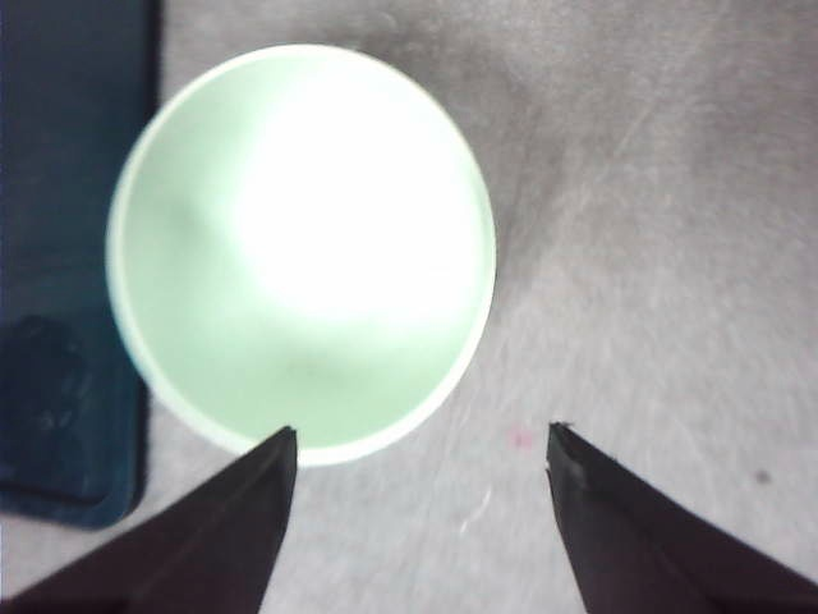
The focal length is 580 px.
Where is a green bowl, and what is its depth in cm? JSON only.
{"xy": [303, 250], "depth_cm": 25.2}
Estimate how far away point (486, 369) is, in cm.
23.7
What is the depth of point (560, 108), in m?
0.223
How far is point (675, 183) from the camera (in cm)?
21.6
